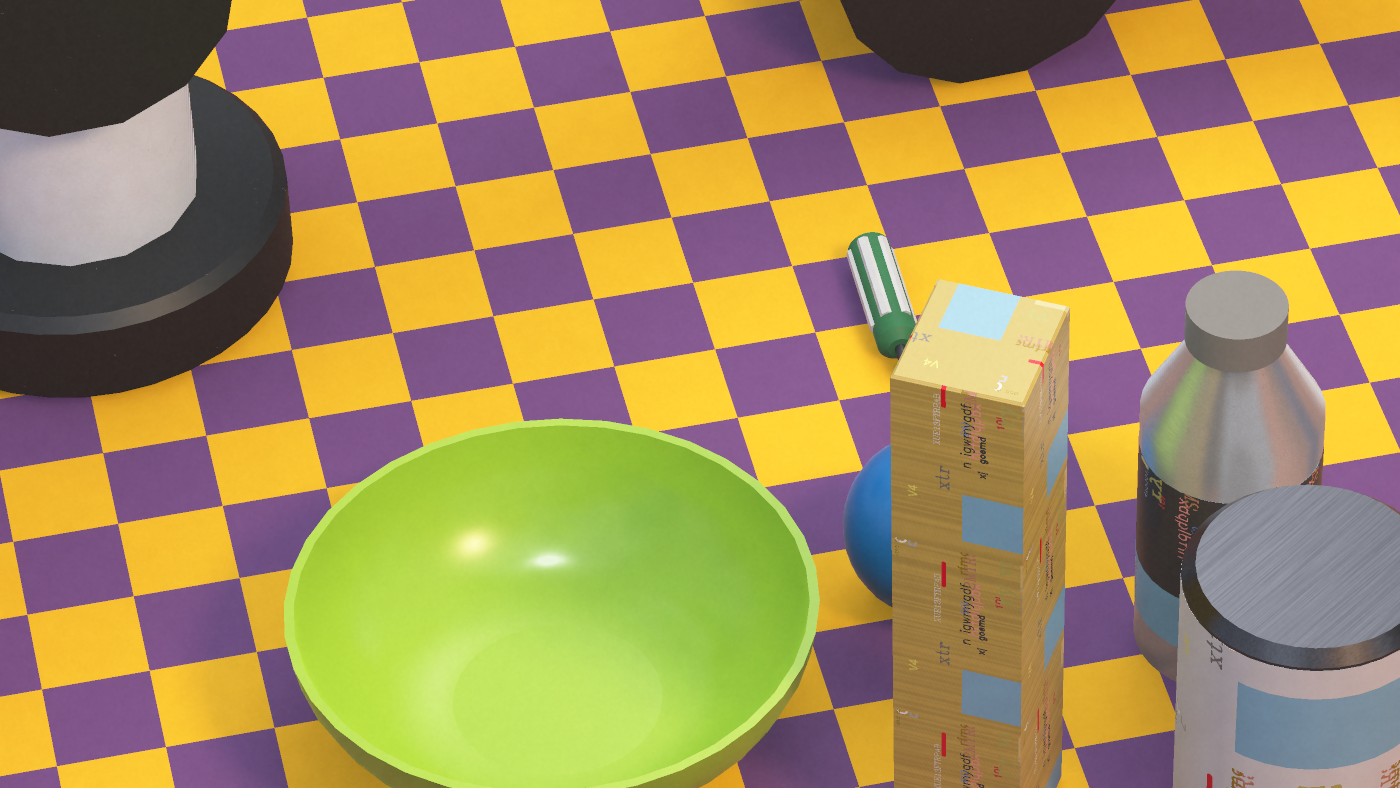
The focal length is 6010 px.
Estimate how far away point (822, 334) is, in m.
1.942
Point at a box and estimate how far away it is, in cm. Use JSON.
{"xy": [979, 541], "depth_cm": 167.8}
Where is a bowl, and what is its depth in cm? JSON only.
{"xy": [552, 611], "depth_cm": 184.7}
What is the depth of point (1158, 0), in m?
2.061
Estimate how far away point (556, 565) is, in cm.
185.4
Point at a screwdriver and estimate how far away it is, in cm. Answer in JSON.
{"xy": [882, 292], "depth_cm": 193.4}
